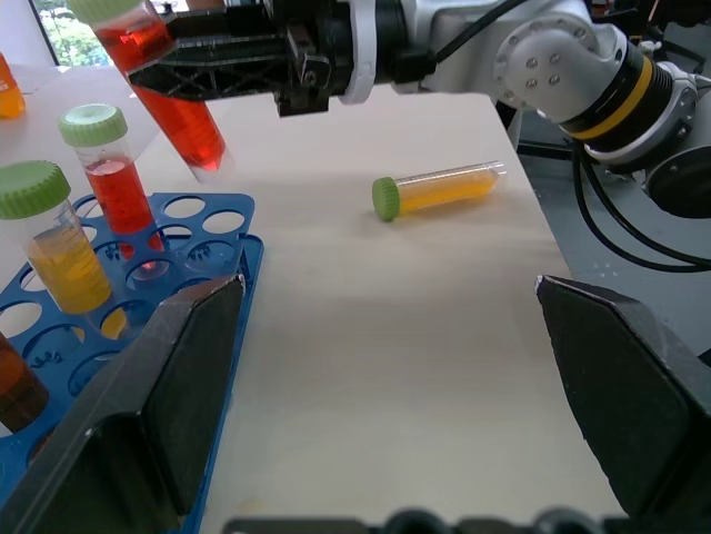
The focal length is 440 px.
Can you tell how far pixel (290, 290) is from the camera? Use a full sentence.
Looking through the camera, pixel (290, 290) is about 0.312 m away.
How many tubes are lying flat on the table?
One tube is lying flat on the table.
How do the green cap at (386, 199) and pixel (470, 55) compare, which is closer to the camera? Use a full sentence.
When the green cap at (386, 199) and pixel (470, 55) are compared by distance to the camera, the closer is pixel (470, 55).
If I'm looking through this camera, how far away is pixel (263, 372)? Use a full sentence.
Along the camera's viewing axis, pixel (263, 372) is 0.262 m out.
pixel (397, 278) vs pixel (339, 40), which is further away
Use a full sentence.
Depth comparison of pixel (397, 278) and pixel (339, 40): the farther is pixel (397, 278).
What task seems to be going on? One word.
Sorting
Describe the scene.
A pale table holds a blue rack with tubes of red, yellow and dark orange-brown liquid, and a capped tube of yellow liquid lies on its side nearby. A robot arm at the top grips another tube of red liquid. Two dark gripper fingers frame the view from below.
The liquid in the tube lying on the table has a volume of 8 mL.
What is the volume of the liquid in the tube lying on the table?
8 mL
